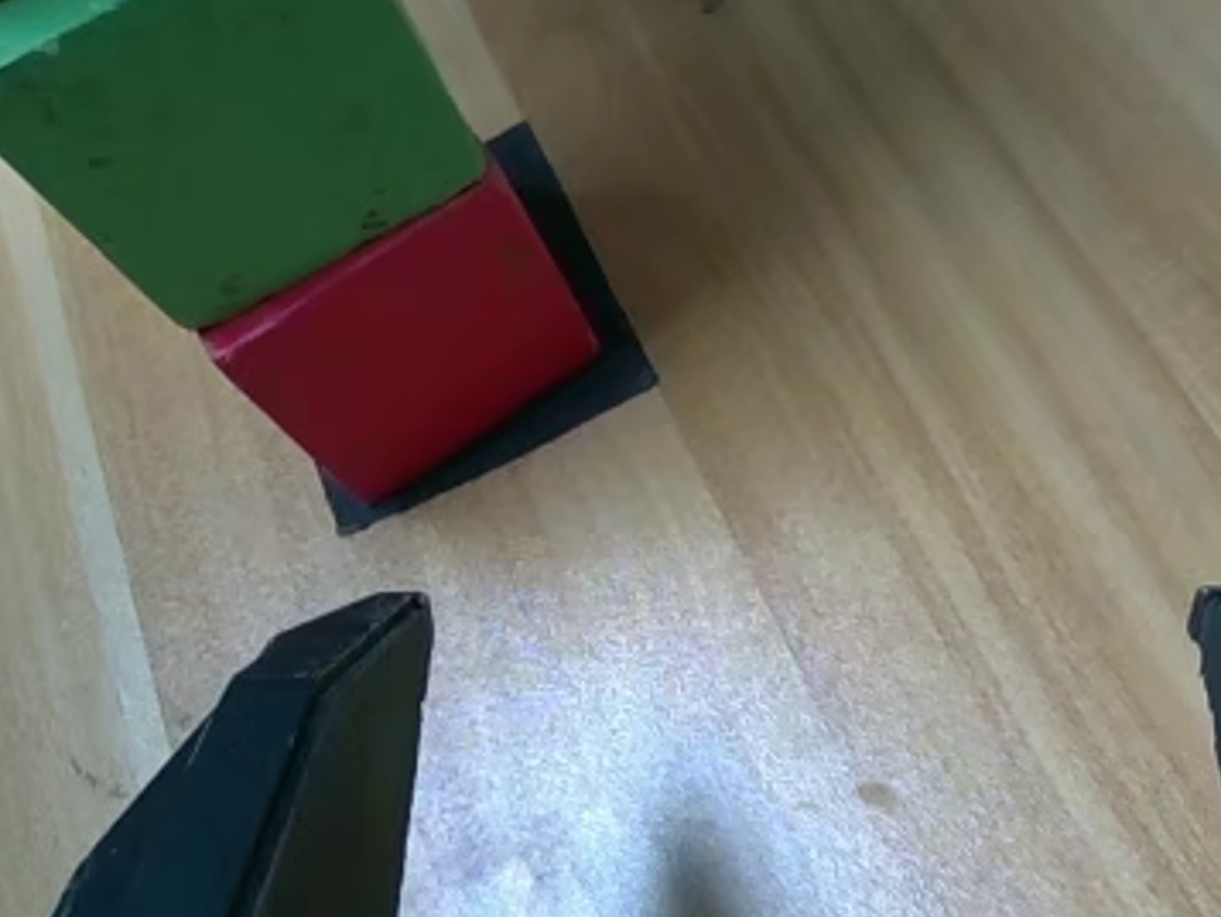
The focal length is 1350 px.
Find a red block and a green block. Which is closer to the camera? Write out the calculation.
Red block: pixel (412, 347), depth ≈ 16.7 cm
Green block: pixel (217, 107), depth ≈ 13.0 cm
Compare the depths: 13.0 < 16.7
Closer to the camera: green block
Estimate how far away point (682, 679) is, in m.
0.167
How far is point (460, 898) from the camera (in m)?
0.163
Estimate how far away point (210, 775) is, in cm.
9.4
